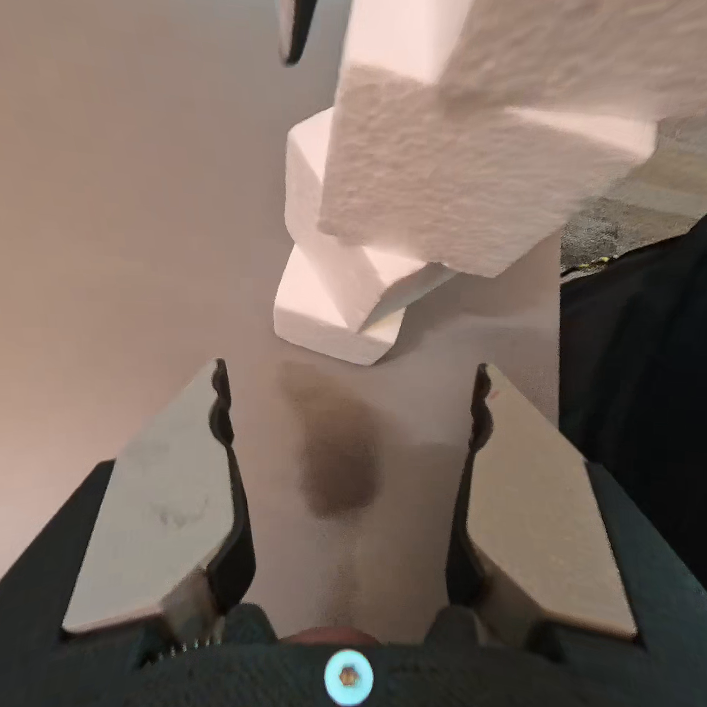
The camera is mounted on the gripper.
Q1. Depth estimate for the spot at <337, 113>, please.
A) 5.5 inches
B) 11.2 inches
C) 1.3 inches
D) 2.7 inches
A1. D

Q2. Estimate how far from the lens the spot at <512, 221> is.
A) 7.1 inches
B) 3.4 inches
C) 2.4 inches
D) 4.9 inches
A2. B

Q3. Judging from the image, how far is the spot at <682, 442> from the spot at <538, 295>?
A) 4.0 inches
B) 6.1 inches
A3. A

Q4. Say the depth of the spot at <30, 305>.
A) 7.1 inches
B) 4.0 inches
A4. A

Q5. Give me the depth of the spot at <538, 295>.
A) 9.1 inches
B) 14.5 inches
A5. A

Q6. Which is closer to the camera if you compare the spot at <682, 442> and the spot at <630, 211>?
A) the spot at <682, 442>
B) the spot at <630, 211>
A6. A

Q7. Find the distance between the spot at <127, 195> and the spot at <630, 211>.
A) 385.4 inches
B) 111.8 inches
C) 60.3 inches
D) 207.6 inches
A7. C

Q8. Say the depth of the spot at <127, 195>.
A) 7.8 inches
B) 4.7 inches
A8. A

